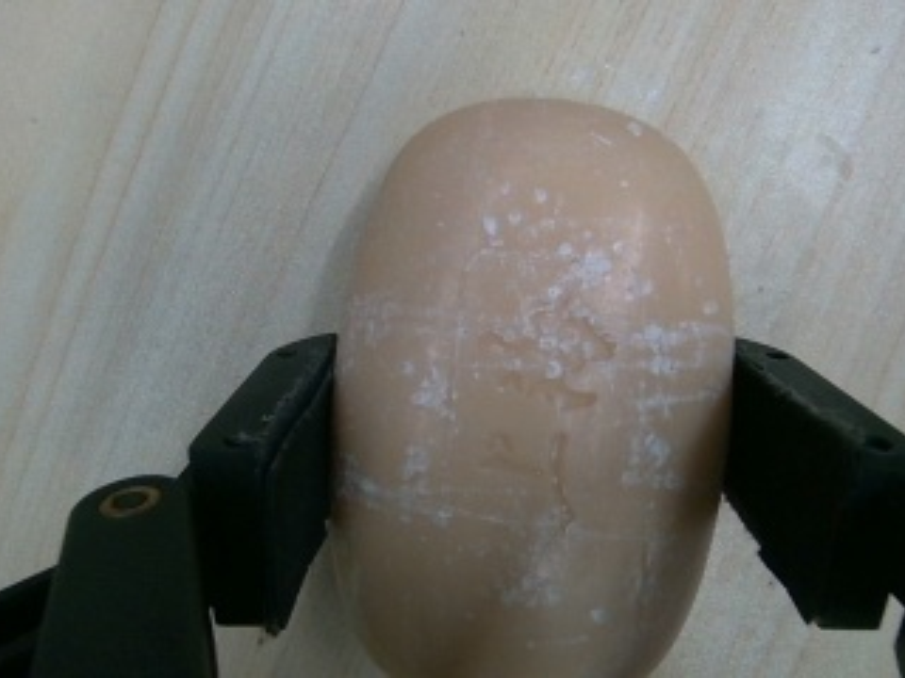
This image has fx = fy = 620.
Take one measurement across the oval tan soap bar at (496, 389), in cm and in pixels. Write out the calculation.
Real span ≈ 5.1 cm
Opposite edges: (337, 384), (727, 397)
Span in pixels = √((727 − 337)² + (397 − 384)²) = 390 px
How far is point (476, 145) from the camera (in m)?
0.08
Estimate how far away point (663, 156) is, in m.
0.08
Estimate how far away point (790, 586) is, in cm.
7.5
